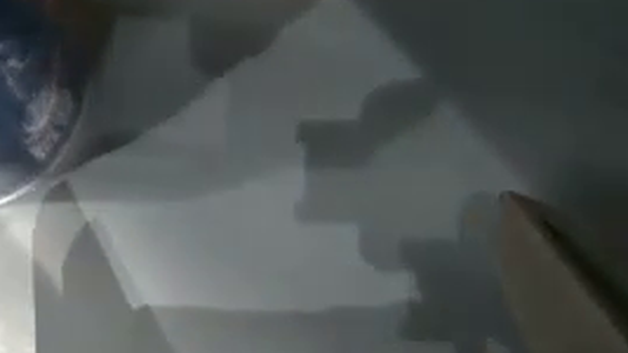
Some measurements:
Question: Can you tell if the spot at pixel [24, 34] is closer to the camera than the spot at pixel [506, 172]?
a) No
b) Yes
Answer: b

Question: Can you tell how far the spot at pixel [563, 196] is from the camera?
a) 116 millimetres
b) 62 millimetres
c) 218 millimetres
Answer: c

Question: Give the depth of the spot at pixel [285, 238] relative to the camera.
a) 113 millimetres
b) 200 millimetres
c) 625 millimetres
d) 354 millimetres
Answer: b

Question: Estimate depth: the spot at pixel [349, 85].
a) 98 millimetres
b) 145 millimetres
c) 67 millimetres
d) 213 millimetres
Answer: d

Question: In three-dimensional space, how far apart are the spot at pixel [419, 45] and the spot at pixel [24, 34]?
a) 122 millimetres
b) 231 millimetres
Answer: a

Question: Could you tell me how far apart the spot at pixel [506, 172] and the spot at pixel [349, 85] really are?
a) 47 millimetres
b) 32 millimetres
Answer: a

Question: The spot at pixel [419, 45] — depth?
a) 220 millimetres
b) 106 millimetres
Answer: a

